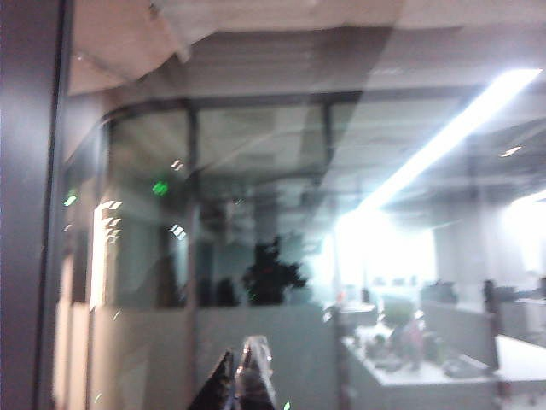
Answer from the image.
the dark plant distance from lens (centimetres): 265
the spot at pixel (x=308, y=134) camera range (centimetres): 268
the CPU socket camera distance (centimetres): No CPU socket in this image
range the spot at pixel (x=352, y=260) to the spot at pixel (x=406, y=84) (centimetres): 116
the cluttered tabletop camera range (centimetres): 242
